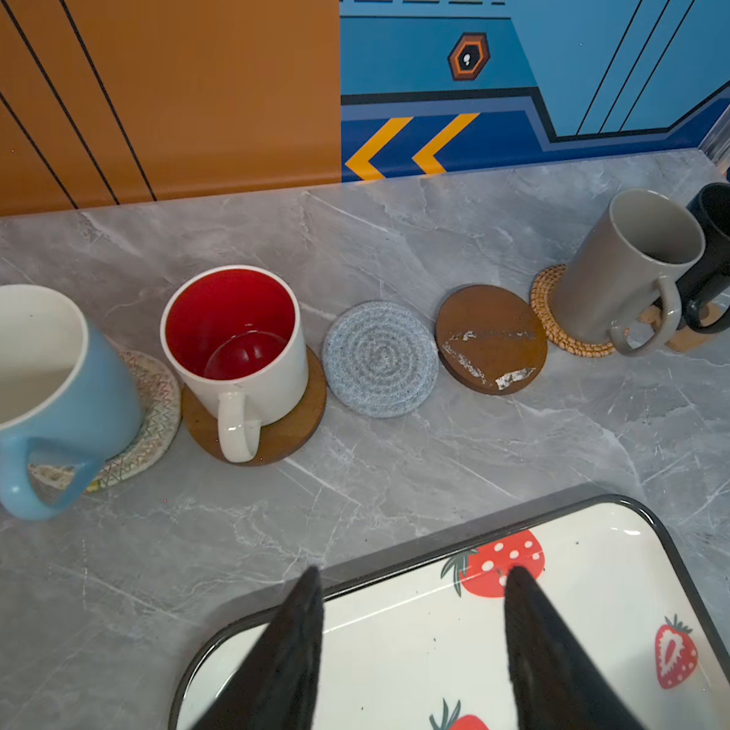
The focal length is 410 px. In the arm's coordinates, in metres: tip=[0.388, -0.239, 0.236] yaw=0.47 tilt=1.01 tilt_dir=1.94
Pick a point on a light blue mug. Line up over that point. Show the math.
Light blue mug: pixel (14, 378)
Going straight down, the gripper lands at: (360, 612)
Offset right in the picture: about -0.230 m
Offset up in the picture: about 0.120 m
Picture right, in the arm's axes = (cos(yaw), sin(yaw)) = (cos(0.47), sin(0.47)) = (0.892, 0.453)
Picture up, in the arm's axes = (-sin(yaw), cos(yaw)) = (-0.453, 0.892)
Move = offset right * picture right + offset up * picture up = -0.230 * (0.892, 0.453) + 0.120 * (-0.453, 0.892) = (-0.260, 0.003) m
New position = tip + move = (0.388, -0.239) + (-0.260, 0.003) = (0.128, -0.236) m
Length of the move = sqrt((-0.260)^2 + 0.003^2) = 0.260 m
Lined up to begin with (within 0.02 m)? 0.260 >= 0.02, so no
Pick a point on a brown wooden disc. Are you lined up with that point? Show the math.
Brown wooden disc: pixel (489, 330)
Going straight down, the gripper lands at: (360, 612)
Offset right in the picture: about 0.107 m
Offset up in the picture: about 0.216 m
Picture right, in the arm's axes = (cos(yaw), sin(yaw)) = (cos(0.47), sin(0.47)) = (0.892, 0.453)
Picture up, in the arm's axes = (-sin(yaw), cos(yaw)) = (-0.453, 0.892)
Move = offset right * picture right + offset up * picture up = 0.107 * (0.892, 0.453) + 0.216 * (-0.453, 0.892) = (-0.002, 0.241) m
New position = tip + move = (0.388, -0.239) + (-0.002, 0.241) = (0.386, 0.002) m
Length of the move = sqrt((-0.002)^2 + 0.241^2) = 0.241 m
Lined up (within 0.02 m)? 0.241 >= 0.02, so no
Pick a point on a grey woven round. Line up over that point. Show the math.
Grey woven round: pixel (379, 353)
Going straight down, the gripper lands at: (360, 612)
Offset right in the picture: about 0.004 m
Offset up in the picture: about 0.187 m
Picture right, in the arm's axes = (cos(yaw), sin(yaw)) = (cos(0.47), sin(0.47)) = (0.892, 0.453)
Picture up, in the arm's axes = (-sin(yaw), cos(yaw)) = (-0.453, 0.892)
Move = offset right * picture right + offset up * picture up = 0.004 * (0.892, 0.453) + 0.187 * (-0.453, 0.892) = (-0.081, 0.169) m
New position = tip + move = (0.388, -0.239) + (-0.081, 0.169) = (0.307, -0.070) m
Length of the move = sqrt((-0.081)^2 + 0.169^2) = 0.187 m
Lined up to begin with (within 0.02 m)? 0.187 >= 0.02, so no
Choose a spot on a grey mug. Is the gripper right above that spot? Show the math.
Grey mug: pixel (603, 269)
Going straight down, the gripper lands at: (360, 612)
Offset right in the picture: about 0.179 m
Offset up in the picture: about 0.226 m
Picture right, in the arm's axes = (cos(yaw), sin(yaw)) = (cos(0.47), sin(0.47)) = (0.892, 0.453)
Picture up, in the arm's axes = (-sin(yaw), cos(yaw)) = (-0.453, 0.892)
Move = offset right * picture right + offset up * picture up = 0.179 * (0.892, 0.453) + 0.226 * (-0.453, 0.892) = (0.057, 0.283) m
New position = tip + move = (0.388, -0.239) + (0.057, 0.283) = (0.445, 0.044) m
Length of the move = sqrt(0.057^2 + 0.283^2) = 0.289 m
Lined up (within 0.02 m)? 0.289 >= 0.02, so no
